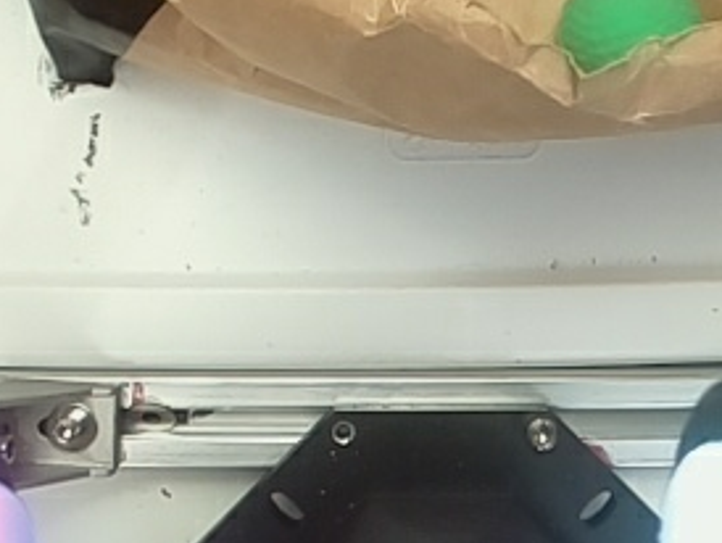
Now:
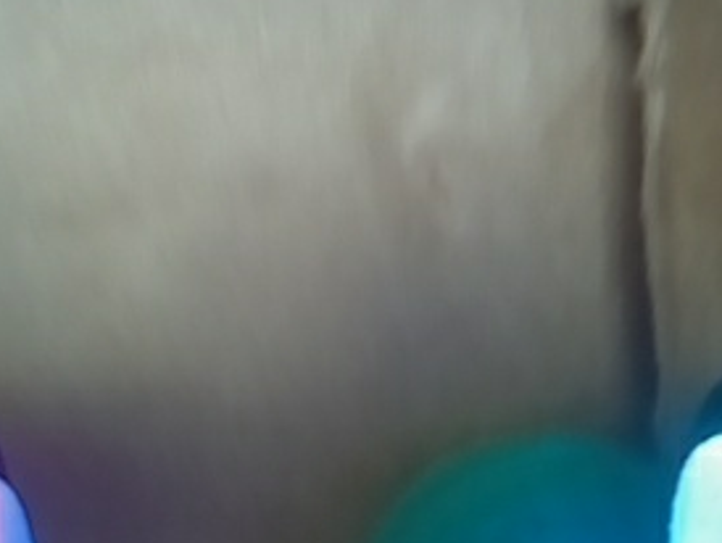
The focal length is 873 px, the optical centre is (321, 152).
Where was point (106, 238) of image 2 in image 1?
out of view
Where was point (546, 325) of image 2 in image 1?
out of view
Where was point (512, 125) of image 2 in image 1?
out of view
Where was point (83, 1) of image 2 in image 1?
out of view
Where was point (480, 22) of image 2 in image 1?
out of view
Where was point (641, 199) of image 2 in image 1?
out of view
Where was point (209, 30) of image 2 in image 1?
out of view
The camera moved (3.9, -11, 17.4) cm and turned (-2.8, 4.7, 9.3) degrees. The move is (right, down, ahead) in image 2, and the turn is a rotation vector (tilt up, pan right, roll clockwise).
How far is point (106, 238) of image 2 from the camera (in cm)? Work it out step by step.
In image 1: out of view, so can't triangulate
Depth by eye ≈ 10.1 cm
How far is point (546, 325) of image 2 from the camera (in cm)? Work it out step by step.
In image 1: out of view, so can't triangulate
Depth by eye ≈ 10.3 cm
